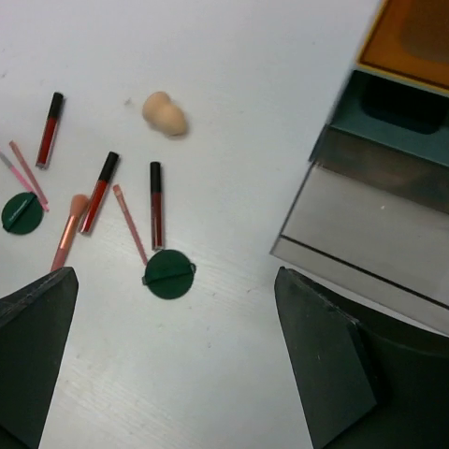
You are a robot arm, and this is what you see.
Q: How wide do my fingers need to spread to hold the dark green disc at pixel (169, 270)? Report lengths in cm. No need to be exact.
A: 5 cm or so.
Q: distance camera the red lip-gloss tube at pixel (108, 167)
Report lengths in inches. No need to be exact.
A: Looks like 17 in.
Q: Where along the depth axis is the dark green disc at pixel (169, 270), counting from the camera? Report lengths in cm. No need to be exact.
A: I'd say 39 cm.
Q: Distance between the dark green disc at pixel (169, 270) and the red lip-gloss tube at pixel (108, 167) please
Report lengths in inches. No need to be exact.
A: 6 in or so.
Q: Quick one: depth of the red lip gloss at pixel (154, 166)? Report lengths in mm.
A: Roughly 422 mm from the viewpoint.
